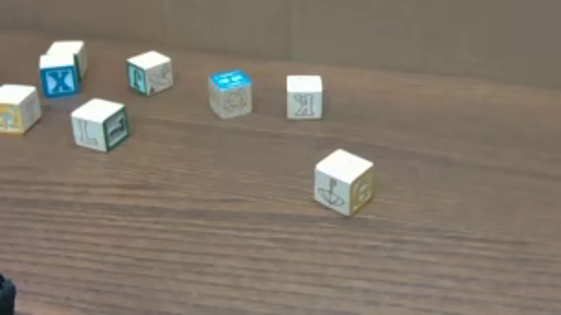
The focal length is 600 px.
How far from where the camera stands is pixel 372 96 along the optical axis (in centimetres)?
56.6

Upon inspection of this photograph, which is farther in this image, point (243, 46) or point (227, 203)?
point (243, 46)

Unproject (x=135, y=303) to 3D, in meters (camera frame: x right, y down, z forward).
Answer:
(-0.080, 0.080, 0.353)

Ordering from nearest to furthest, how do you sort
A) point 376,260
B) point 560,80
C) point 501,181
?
point 376,260, point 501,181, point 560,80

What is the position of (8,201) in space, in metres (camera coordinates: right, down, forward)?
(-0.188, 0.029, 0.436)

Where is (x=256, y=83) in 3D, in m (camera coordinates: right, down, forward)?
(-0.023, -0.074, 0.593)

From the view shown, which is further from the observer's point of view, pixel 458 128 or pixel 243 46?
pixel 243 46

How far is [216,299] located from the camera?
0.353m

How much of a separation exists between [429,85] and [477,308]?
0.296 m

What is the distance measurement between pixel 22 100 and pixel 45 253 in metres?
0.168

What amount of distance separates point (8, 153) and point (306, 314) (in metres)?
0.285

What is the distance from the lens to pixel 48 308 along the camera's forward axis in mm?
352

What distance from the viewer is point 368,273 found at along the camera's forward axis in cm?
36.8

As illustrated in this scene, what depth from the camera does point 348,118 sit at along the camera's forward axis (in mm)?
531

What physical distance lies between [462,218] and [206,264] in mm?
174

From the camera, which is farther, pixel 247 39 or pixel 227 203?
pixel 247 39

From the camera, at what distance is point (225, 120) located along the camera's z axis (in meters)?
0.530

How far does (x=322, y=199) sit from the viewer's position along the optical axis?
422 mm

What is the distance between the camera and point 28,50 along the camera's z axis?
67.9 centimetres

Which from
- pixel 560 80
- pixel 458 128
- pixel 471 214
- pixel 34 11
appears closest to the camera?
pixel 471 214

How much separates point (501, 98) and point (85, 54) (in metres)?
0.421

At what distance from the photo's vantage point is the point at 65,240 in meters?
0.400

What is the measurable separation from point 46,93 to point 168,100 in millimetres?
111
